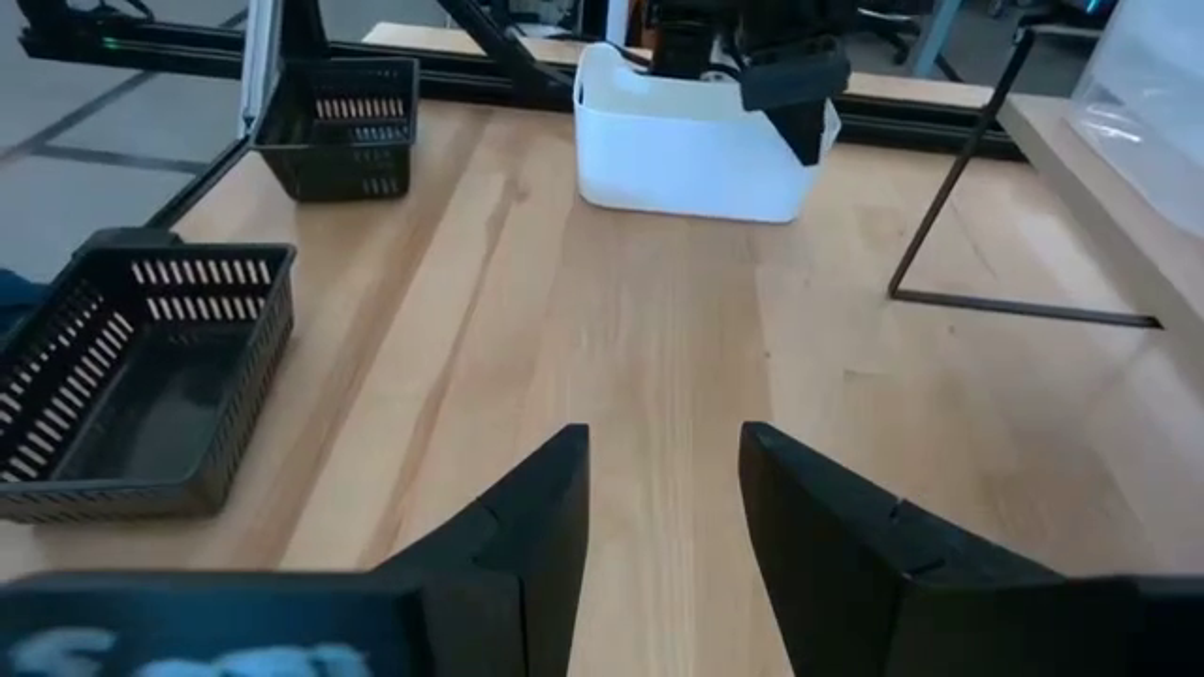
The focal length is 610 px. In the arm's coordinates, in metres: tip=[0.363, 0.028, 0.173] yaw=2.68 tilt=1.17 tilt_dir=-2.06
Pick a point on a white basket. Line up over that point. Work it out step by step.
White basket: pixel (687, 157)
Where the gripper would land: below the picture
Error right in the picture ~ 0.055 m
Error up in the picture ~ 0.340 m
Picture right, in the arm's axes = (cos(yaw), sin(yaw)) = (cos(2.68), sin(2.68)) = (-0.895, 0.445)
Picture up, in the arm's axes = (-sin(yaw), cos(yaw)) = (-0.445, -0.895)
Move = error right * picture right + error up * picture up = 0.055 * (-0.895, 0.445) + 0.340 * (-0.445, -0.895) = (-0.201, -0.280) m
Goal = tip + move = (0.363, 0.028) + (-0.201, -0.280) = (0.162, -0.252) m
Distance to move = sqrt((-0.201)**2 + (-0.280)**2) = 0.345 m
Already lined up (within 0.02 m)? 0.345 >= 0.02, so no
